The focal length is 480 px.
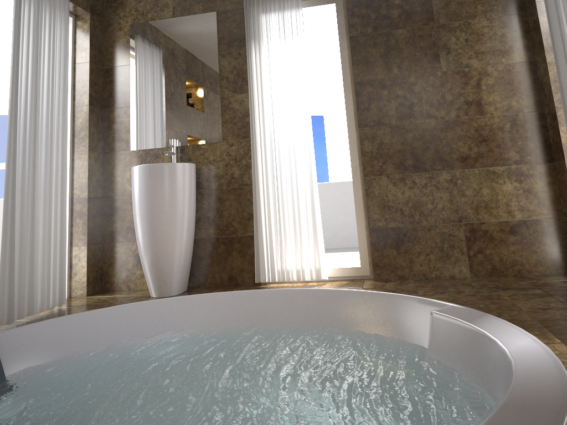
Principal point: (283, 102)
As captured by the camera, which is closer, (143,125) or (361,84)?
(361,84)

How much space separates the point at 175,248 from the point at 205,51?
1537 mm

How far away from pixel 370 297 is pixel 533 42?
92.5 inches

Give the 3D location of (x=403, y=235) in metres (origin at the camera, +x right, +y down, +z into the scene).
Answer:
(0.84, 0.92, 3.32)

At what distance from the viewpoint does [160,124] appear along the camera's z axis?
3831mm

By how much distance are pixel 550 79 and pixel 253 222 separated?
225 centimetres

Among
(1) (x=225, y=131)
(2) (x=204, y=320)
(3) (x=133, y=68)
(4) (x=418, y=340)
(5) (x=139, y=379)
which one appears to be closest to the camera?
(5) (x=139, y=379)

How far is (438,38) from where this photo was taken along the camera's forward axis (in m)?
3.52

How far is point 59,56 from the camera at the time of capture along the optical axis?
11.2 ft

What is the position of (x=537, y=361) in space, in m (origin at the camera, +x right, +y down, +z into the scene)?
(0.56, 0.57, 1.06)

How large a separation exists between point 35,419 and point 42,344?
0.55 metres

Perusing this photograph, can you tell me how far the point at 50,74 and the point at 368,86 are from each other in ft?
7.41

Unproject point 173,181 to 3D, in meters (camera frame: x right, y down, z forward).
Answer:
(-0.77, 0.55, 3.32)

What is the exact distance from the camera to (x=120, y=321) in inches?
76.9

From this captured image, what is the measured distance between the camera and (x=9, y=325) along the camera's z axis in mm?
2743

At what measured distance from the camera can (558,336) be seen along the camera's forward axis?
6.11 feet

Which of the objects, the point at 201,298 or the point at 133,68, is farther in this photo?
the point at 133,68

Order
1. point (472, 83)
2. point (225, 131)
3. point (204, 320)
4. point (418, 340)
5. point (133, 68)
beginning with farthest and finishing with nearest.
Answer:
point (133, 68) > point (225, 131) > point (472, 83) > point (204, 320) > point (418, 340)

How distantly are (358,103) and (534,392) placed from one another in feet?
8.86

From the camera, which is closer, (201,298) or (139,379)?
(139,379)

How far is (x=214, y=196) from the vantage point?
3.64m

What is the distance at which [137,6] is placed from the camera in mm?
4081

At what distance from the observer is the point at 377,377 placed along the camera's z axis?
4.53 ft
